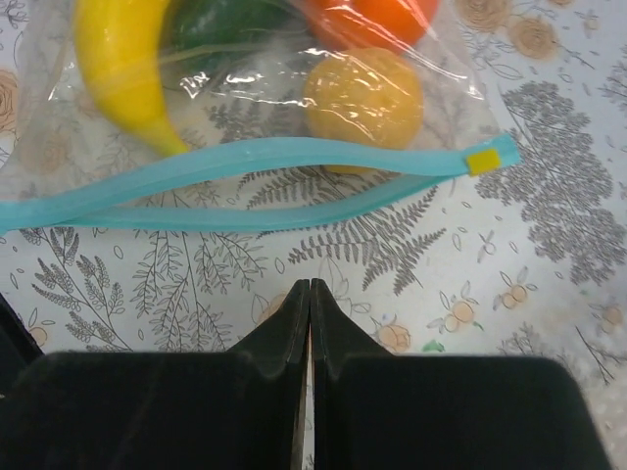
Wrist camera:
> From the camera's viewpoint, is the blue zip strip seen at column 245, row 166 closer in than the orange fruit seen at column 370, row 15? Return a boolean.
True
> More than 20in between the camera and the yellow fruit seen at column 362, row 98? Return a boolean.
False
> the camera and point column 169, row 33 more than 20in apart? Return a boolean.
False
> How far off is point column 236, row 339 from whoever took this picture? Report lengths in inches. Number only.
8.4
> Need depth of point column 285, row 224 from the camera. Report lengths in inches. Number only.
8.7
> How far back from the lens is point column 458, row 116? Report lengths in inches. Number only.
9.3
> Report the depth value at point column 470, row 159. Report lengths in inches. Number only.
7.4
